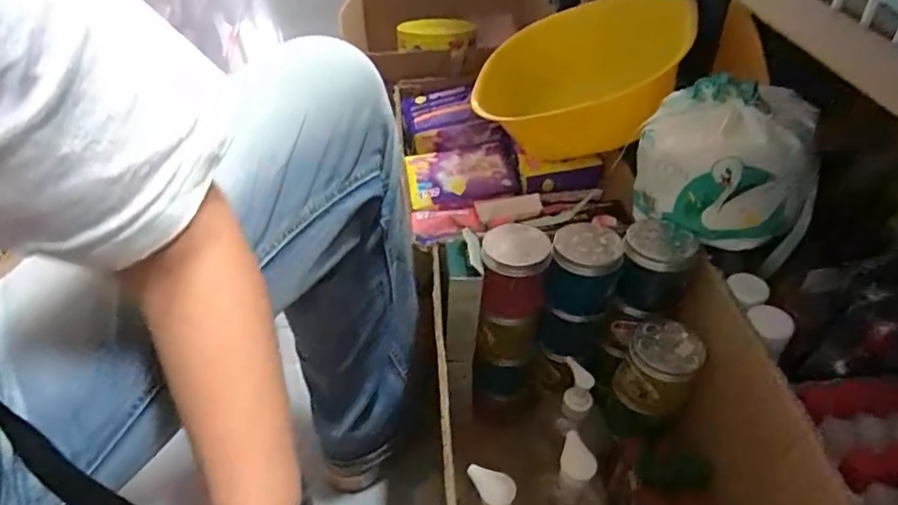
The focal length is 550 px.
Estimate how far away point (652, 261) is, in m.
0.533
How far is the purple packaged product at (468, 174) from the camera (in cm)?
75.8
